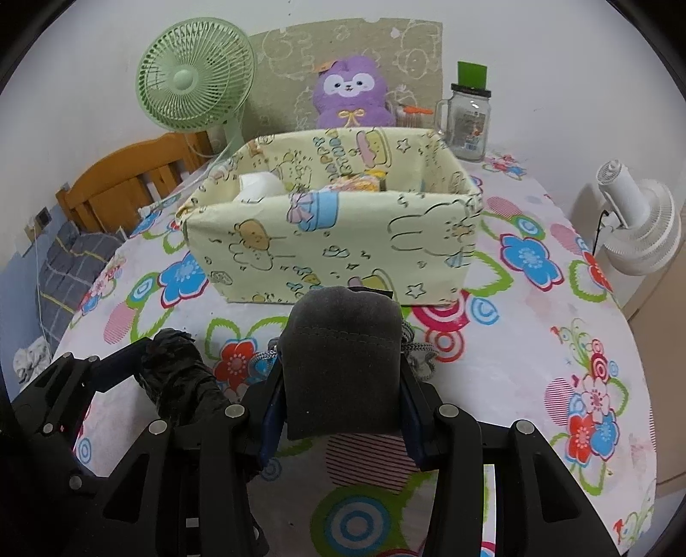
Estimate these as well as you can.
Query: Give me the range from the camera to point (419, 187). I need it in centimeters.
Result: 25.7 cm
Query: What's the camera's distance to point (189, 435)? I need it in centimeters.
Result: 6.6 cm
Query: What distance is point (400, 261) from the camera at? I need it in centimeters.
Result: 16.1 cm
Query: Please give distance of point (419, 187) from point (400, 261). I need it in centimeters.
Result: 14.3 cm
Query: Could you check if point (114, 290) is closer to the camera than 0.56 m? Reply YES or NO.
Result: YES
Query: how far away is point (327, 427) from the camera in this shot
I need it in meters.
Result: 0.088 m
